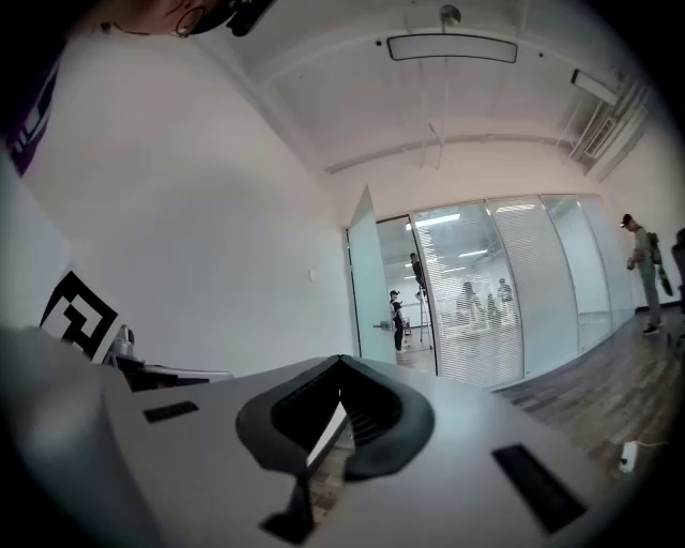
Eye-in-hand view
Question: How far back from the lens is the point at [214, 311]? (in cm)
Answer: Somewhere near 50.9 centimeters.

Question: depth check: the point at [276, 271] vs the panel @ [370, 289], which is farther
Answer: The panel @ [370, 289] is the more distant one.

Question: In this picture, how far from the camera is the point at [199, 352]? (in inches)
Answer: Close to 16.3 inches.

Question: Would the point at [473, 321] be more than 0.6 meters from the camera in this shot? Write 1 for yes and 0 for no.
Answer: 1

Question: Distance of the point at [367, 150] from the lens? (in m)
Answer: It's roughly 1.990 meters from the lens.

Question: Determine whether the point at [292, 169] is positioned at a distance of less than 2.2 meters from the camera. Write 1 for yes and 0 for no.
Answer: 1

